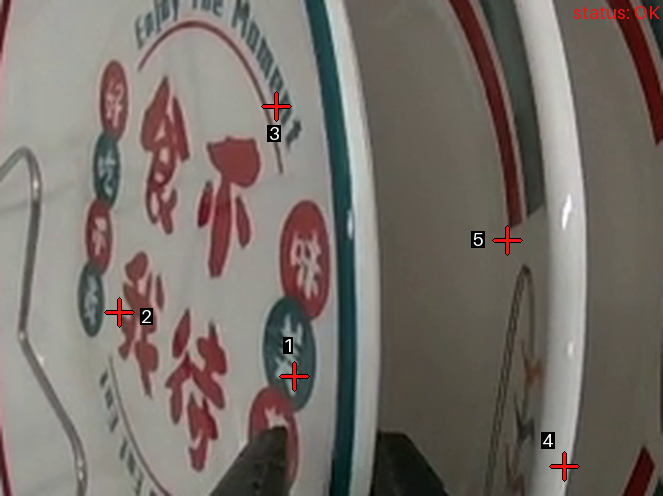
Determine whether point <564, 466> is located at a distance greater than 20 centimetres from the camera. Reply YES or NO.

NO

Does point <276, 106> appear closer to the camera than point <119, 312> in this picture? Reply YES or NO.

YES

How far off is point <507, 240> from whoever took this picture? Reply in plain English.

Somewhere near 14.0 centimetres.

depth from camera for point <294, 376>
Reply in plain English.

14.9 centimetres or so.

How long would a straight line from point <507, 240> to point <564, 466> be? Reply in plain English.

3.3 centimetres or so.

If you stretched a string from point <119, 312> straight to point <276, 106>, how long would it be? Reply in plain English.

Somewhere around 7.7 centimetres.

